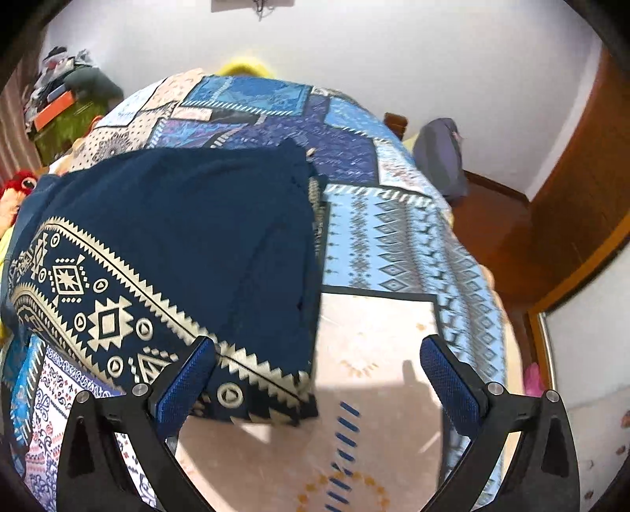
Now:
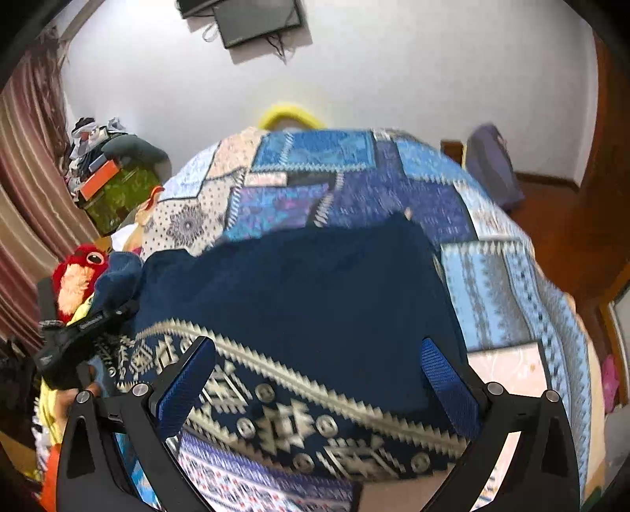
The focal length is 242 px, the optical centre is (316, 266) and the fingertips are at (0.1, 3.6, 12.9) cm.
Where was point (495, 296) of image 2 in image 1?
[386, 241]
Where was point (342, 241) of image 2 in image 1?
[218, 155]
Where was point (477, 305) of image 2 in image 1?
[358, 245]
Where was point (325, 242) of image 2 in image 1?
[202, 156]
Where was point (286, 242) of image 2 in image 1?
[168, 153]
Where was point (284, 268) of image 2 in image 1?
[155, 173]
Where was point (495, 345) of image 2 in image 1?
[371, 289]
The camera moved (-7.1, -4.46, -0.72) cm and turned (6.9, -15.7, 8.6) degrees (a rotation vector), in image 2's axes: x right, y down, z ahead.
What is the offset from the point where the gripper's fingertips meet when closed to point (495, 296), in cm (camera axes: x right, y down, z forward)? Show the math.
Match in image 1: (386, 241)
Lens distortion: too large to triangulate
Depth ≈ 20.6 cm
Right of the camera ≈ 19.1 cm
Down from the camera ≈ 3.2 cm
Offset = (right, down, depth) − fingertips = (19.1, 3.2, 20.6) − (0.1, 3.6, 12.9) = (19.0, -0.4, 7.7) cm
Between the fingers? no
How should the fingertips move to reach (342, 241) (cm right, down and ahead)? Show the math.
Match in image 1: (218, 155)
Lens distortion: too large to triangulate
Depth ≈ 23.9 cm
Right of the camera = (x − centre x) × depth ÷ focal length = (342 − 316) × 23.9 ÷ 242 = 2.6 cm
Down from the camera = (y − centre y) × depth ÷ focal length = (241 − 266) × 23.9 ÷ 242 = -2.5 cm
Offset = (right, down, depth) − fingertips = (2.6, -2.5, 23.9) − (0.1, 3.6, 12.9) = (2.5, -6.1, 11.0) cm
Between the fingers? no
